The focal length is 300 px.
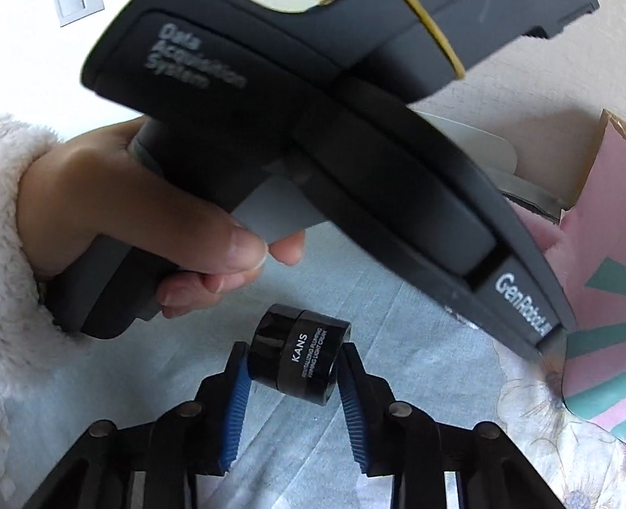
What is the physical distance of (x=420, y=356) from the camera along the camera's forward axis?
0.12 meters

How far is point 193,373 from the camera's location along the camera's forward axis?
124 millimetres

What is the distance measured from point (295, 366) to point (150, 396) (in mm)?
73

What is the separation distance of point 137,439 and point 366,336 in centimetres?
10.4

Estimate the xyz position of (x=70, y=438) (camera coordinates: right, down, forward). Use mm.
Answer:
(-119, 90, 93)

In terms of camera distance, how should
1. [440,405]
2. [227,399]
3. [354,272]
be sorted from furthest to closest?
1. [354,272]
2. [440,405]
3. [227,399]

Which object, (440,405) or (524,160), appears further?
(524,160)

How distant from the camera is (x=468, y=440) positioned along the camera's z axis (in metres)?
0.06

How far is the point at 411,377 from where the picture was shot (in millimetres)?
119

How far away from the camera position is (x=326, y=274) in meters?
0.16

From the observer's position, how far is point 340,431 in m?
0.11

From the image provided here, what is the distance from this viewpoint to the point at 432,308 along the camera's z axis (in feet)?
0.46

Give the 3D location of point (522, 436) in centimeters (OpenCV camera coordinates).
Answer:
(9.9, 8.0, 9.5)

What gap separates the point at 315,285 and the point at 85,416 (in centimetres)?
13.9

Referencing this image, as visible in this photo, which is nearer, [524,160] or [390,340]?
[390,340]

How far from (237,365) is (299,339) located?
26 millimetres

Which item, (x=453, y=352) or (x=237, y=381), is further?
(x=453, y=352)

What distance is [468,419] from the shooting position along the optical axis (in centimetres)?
10.4

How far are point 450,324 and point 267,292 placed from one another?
0.305ft

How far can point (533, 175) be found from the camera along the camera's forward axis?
0.19 meters

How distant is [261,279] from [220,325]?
33mm

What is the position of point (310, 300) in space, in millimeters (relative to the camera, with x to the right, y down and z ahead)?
(-1, 23, 148)

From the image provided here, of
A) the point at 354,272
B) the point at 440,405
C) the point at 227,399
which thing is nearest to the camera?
the point at 227,399
